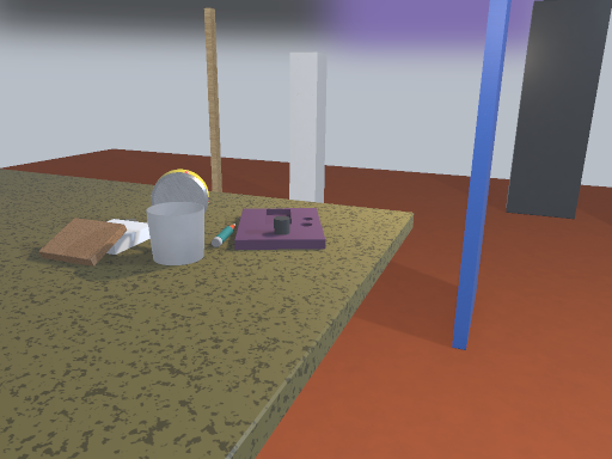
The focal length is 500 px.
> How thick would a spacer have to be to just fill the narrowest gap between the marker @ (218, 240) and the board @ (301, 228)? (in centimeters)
0.7
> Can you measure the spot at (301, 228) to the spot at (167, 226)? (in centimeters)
20.1
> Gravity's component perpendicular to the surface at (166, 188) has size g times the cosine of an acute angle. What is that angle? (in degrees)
89
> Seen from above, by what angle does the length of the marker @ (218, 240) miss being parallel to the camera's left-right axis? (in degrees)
81
